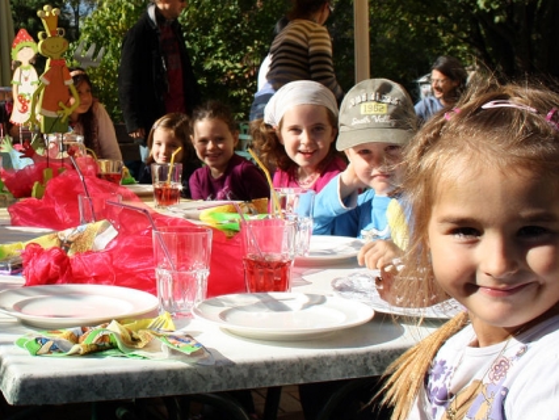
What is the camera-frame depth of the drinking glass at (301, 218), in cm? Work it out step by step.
Edge pixels: (299, 188), (295, 256)
Real size parallel to the image plane ≈ 20.1 cm
Apparent size = √((299 − 295)² + (256 − 188)²) = 68 px
Focal length ≈ 800 px
Depth = focal length × real size ÷ apparent size = 800 × 20.1 ÷ 68 = 236.5 cm
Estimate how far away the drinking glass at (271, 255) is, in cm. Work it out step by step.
Edge pixels: (267, 218), (267, 292)
Real size parallel to the image plane ≈ 15.9 cm
Apparent size = 292 − 218 = 74 px
Depth = focal length × real size ÷ apparent size = 800 × 15.9 ÷ 74 = 171.9 cm
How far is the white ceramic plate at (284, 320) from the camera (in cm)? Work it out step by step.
Edge pixels: (193, 313), (374, 313)
Real size parallel to the image plane ≈ 33.5 cm
Apparent size = 374 − 193 = 181 px
Depth = focal length × real size ÷ apparent size = 800 × 33.5 ÷ 181 = 148.1 cm
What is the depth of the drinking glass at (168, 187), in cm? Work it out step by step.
Edge pixels: (166, 163), (166, 206)
Real size parallel to the image plane ≈ 17.8 cm
Apparent size = 206 − 163 = 43 px
Depth = focal length × real size ÷ apparent size = 800 × 17.8 ÷ 43 = 331.2 cm
